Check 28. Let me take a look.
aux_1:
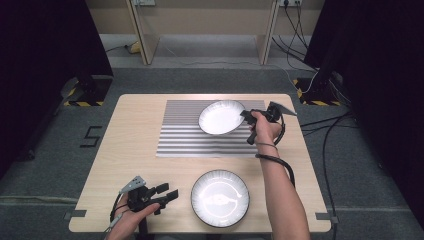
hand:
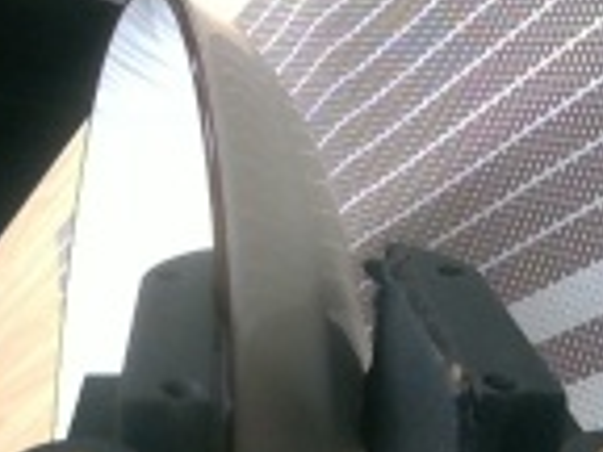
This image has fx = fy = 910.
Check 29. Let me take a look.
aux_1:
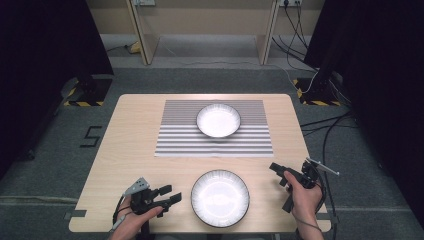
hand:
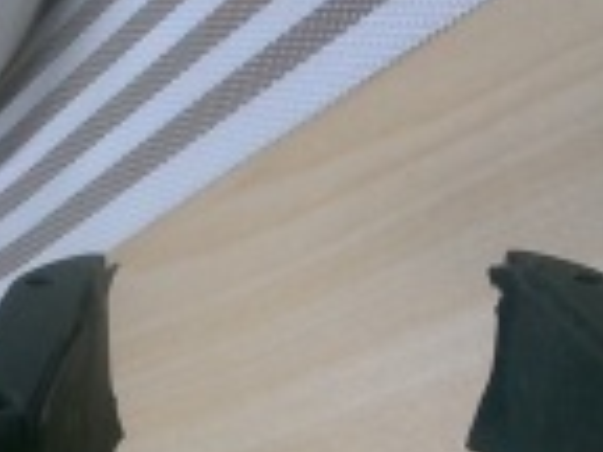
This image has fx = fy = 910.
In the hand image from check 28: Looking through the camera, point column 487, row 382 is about 79 millimeters away.
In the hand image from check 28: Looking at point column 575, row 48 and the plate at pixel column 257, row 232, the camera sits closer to the plate at pixel column 257, row 232.
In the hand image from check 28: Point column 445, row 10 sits 254 millimeters from the camera.
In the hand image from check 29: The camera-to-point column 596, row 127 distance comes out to 155 millimeters.
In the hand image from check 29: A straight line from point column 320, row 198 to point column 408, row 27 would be 40 millimeters long.
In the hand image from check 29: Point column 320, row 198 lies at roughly 196 millimeters from the camera.
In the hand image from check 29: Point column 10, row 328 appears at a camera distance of 81 millimeters.
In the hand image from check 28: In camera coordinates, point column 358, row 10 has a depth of 285 millimeters.
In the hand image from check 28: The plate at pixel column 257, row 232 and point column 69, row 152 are 396 millimeters apart.
